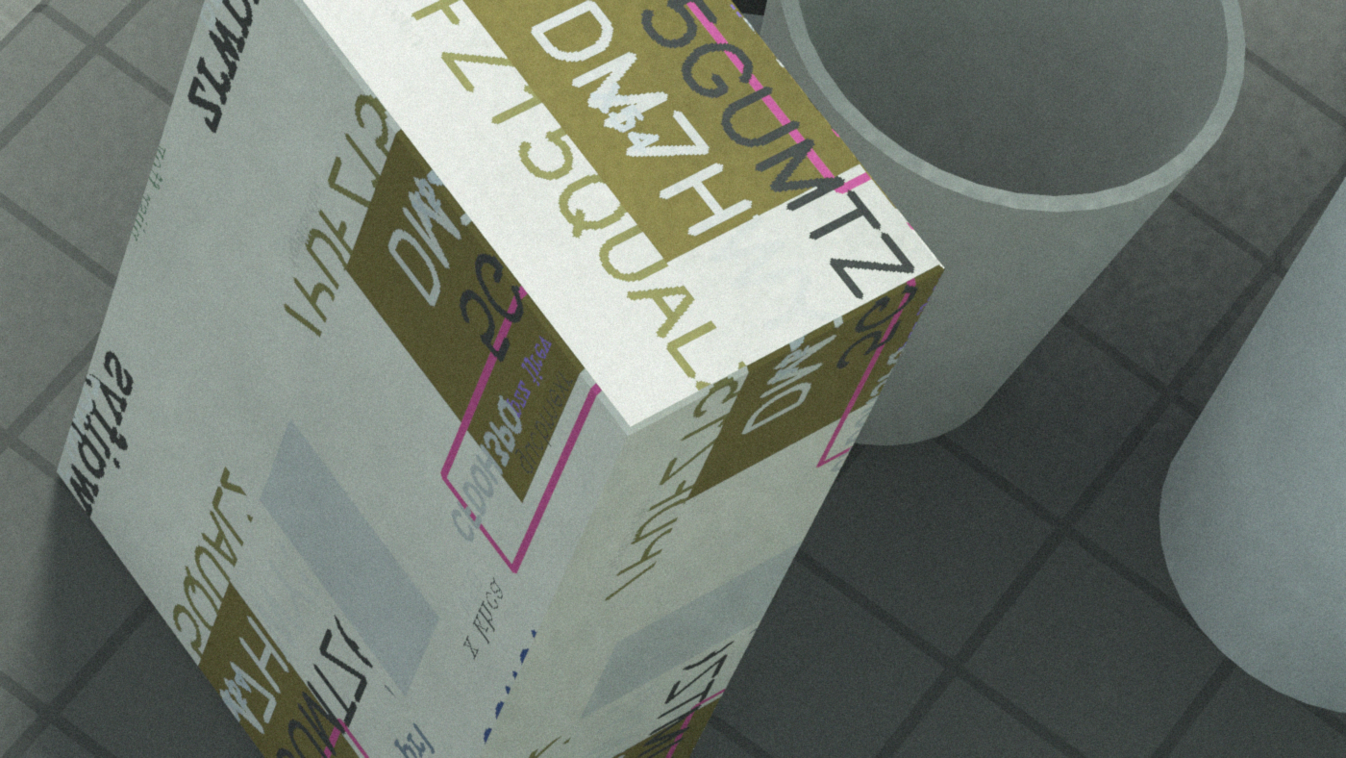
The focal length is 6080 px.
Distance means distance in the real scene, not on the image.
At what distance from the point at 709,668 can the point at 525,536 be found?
88 mm

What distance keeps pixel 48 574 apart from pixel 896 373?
14.7cm

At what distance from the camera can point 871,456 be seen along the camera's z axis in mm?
1054

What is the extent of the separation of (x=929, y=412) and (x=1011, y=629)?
4.0cm

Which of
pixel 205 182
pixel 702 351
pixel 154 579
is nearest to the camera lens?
pixel 702 351

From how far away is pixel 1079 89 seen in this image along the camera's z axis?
104.3cm

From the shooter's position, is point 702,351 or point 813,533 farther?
point 813,533

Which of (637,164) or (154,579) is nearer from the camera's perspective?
(637,164)

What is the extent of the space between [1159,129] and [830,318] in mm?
166

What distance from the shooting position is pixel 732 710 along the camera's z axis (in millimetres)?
1020

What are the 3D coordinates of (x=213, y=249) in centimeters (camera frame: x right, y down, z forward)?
(-7.0, -2.0, 93.0)

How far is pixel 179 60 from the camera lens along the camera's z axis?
1062 millimetres

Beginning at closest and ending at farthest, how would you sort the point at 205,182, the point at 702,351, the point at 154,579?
the point at 702,351 → the point at 205,182 → the point at 154,579

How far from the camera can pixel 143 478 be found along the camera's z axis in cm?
98.5

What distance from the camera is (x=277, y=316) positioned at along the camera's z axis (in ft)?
3.027

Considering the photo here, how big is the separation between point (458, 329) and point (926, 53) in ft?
0.649

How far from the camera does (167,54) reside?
1062 mm

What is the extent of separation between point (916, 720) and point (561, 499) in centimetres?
16.9

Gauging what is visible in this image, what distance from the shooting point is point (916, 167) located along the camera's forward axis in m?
0.971

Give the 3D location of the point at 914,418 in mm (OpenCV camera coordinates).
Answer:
(42, 7, 1047)

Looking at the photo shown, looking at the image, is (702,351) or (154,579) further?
(154,579)

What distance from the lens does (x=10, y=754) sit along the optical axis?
0.983m

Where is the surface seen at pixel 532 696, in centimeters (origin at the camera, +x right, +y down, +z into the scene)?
(-2.1, 4.8, 92.2)
